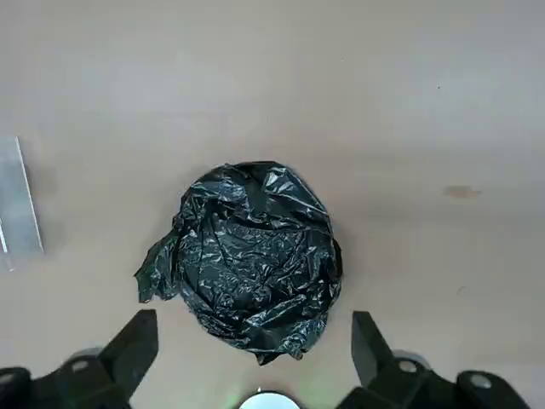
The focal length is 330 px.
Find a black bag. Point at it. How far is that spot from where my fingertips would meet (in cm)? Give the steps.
Where the fingertips would meet: at (256, 316), depth ≈ 15.6 cm
Black bag: at (250, 251), depth ≈ 64.0 cm
Forward = object depth − fingertip depth = 64.0 − 15.6 = 48.4 cm
Right of the fingertips ≈ -3.7 cm
Down from the fingertips ≈ 3.2 cm
Total distance = √(forward² + right² + down²) = √(48.4² + (-3.7)² + 3.2²) = 48.6 cm
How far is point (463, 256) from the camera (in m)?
0.645
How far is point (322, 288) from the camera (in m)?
0.627
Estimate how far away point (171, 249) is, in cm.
62.3
